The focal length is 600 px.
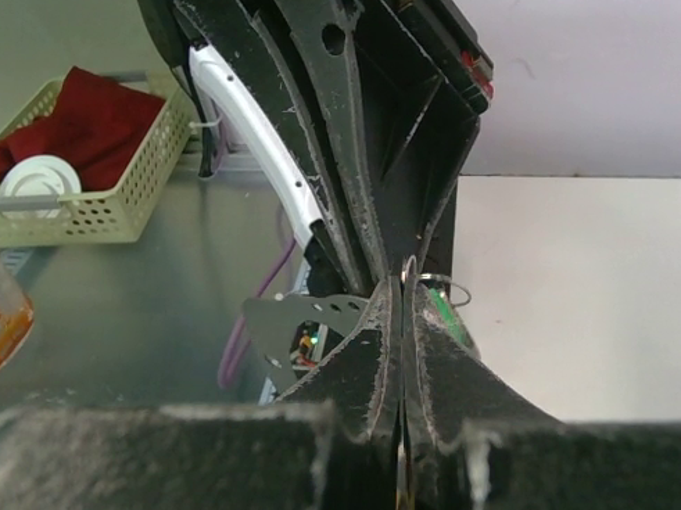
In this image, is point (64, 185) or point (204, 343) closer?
point (204, 343)

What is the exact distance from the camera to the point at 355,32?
0.612 ft

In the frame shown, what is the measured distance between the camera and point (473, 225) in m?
0.686

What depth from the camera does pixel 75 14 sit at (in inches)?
35.61

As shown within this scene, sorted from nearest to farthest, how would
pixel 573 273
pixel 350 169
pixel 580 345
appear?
pixel 350 169
pixel 580 345
pixel 573 273

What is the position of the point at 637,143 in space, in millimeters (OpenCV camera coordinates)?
(388, -145, 735)

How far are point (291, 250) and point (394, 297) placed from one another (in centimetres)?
57.0

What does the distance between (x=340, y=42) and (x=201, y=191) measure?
648 millimetres

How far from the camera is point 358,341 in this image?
0.103 meters

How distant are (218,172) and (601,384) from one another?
55.0 centimetres

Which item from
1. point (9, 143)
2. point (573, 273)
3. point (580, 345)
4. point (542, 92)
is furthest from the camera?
point (9, 143)

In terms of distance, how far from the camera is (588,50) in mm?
663

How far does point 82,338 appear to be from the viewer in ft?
2.117

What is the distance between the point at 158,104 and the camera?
0.858 metres

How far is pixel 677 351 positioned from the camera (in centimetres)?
52.8

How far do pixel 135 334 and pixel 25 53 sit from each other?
59.0cm

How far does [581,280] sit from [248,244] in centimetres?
37.5

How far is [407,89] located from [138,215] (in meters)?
0.597

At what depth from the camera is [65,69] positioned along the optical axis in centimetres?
94.6

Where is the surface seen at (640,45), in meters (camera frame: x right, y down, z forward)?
(0.346, -0.243, 0.645)

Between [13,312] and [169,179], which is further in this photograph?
[169,179]

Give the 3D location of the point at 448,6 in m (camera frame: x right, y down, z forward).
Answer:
(0.037, -0.085, 0.197)

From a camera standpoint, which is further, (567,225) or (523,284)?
(567,225)
